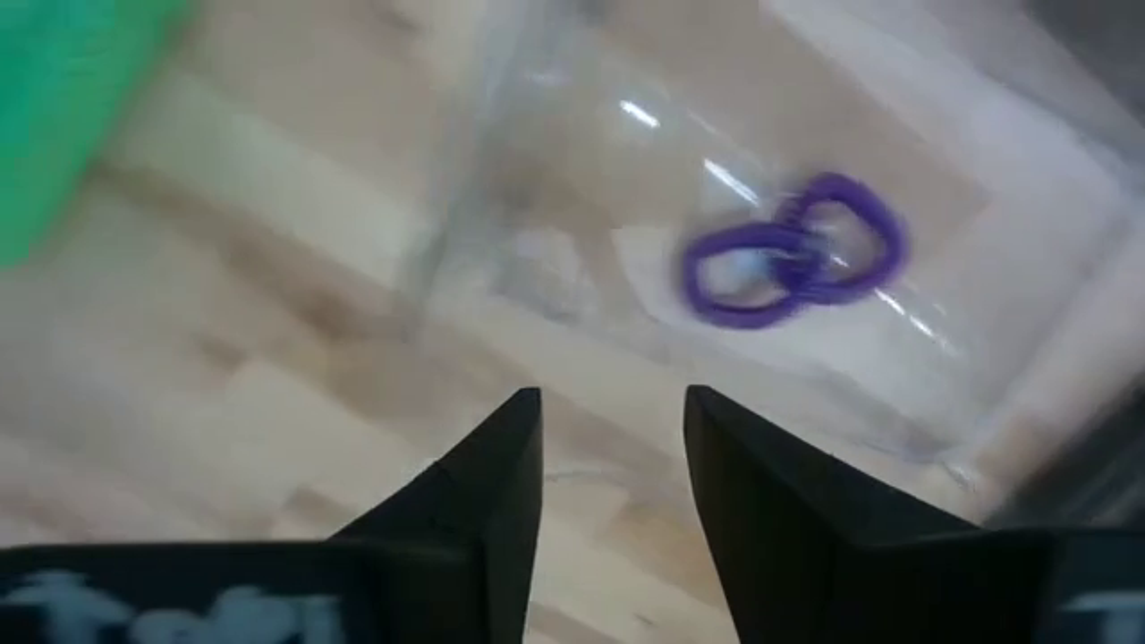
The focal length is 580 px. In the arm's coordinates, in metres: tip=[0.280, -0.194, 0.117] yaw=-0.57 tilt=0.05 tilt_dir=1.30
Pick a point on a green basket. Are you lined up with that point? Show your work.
Green basket: at (81, 45)
Where the gripper would land: (602, 267)
Gap right in the picture: about -0.138 m
Gap up in the picture: about 0.072 m
Picture right, in the arm's axes = (cos(yaw), sin(yaw)) = (cos(-0.57), sin(-0.57)) = (0.842, -0.540)
Picture up, in the arm's axes = (-sin(yaw), cos(yaw)) = (0.540, 0.842)
Move = gap right * picture right + gap up * picture up = -0.138 * (0.842, -0.540) + 0.072 * (0.540, 0.842) = (-0.077, 0.135) m
Target = tip + move = (0.280, -0.194) + (-0.077, 0.135) = (0.203, -0.059) m
Distance to move = sqrt((-0.077)^2 + 0.135^2) = 0.155 m
Lined up (within 0.02 m)? 0.155 >= 0.02, so no
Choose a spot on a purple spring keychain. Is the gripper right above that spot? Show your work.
Purple spring keychain: at (784, 238)
Where the gripper would land: (602, 267)
Gap right in the picture: about 0.066 m
Gap up in the picture: about 0.014 m
Picture right, in the arm's axes = (cos(yaw), sin(yaw)) = (cos(-0.57), sin(-0.57)) = (0.842, -0.540)
Picture up, in the arm's axes = (-sin(yaw), cos(yaw)) = (0.540, 0.842)
Move = gap right * picture right + gap up * picture up = 0.066 * (0.842, -0.540) + 0.014 * (0.540, 0.842) = (0.063, -0.024) m
Target = tip + move = (0.280, -0.194) + (0.063, -0.024) = (0.343, -0.218) m
Distance to move = sqrt(0.063^2 + (-0.024)^2) = 0.067 m
Lined up (within 0.02 m)? 0.067 >= 0.02, so no
